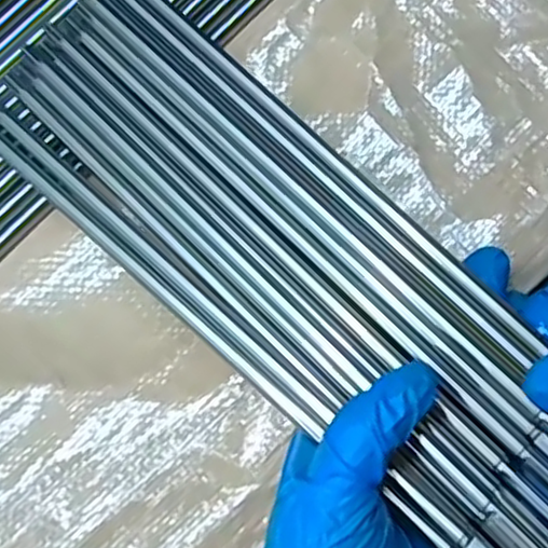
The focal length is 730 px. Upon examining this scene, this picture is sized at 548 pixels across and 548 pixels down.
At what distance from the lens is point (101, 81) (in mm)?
313

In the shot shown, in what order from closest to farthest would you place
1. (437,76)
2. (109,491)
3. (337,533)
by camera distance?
(337,533) → (109,491) → (437,76)

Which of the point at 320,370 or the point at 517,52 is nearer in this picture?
the point at 320,370

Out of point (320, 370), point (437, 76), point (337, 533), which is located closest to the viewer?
point (337, 533)

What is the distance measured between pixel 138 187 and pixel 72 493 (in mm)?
120

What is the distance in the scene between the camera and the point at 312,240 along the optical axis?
28.0cm

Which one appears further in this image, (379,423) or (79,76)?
(79,76)

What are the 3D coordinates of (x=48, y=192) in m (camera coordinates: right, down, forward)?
(-0.091, -0.033, 0.303)

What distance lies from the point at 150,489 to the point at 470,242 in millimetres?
160

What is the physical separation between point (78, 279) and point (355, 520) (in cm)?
16.2

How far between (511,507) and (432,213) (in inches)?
4.78

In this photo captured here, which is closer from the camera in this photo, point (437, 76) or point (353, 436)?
point (353, 436)

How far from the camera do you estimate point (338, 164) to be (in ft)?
0.95

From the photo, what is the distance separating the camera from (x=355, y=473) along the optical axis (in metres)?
0.23

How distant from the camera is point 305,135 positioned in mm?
293

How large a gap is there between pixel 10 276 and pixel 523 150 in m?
0.23

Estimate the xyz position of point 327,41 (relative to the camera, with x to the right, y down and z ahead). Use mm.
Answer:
(25, -107, 328)

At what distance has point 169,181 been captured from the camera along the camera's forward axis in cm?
29.5

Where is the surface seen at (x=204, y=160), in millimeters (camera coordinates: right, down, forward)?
(-28, -46, 296)

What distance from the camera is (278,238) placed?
0.28 metres

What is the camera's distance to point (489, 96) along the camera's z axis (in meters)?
0.32

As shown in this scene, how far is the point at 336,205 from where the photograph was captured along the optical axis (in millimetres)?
284

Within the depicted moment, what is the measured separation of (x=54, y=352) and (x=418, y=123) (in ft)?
0.59
